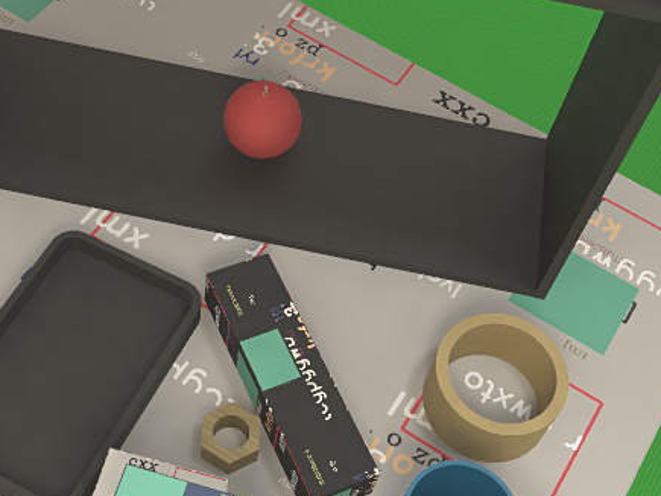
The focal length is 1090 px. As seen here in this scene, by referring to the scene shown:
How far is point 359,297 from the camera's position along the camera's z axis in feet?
2.707

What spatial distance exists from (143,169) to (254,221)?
9.8cm

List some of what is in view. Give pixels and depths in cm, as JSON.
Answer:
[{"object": "tray", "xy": [61, 375], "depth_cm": 75.9}, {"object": "nut", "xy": [230, 420], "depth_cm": 74.6}]

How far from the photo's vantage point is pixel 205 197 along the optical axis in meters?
0.847

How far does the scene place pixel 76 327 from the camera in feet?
2.558

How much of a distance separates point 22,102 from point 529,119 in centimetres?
141.6

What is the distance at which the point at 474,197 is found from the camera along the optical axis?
2.883 ft

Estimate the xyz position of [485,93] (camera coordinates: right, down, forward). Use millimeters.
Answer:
(305, -303, 2158)

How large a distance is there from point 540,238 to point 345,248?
156 millimetres

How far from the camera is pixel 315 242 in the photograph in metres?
0.837

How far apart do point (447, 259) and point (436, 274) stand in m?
0.015

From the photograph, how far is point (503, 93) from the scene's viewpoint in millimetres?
2163

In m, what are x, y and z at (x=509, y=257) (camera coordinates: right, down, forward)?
(0.139, 0.008, 0.851)

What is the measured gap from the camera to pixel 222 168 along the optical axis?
86.4 cm

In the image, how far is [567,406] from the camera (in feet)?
2.612
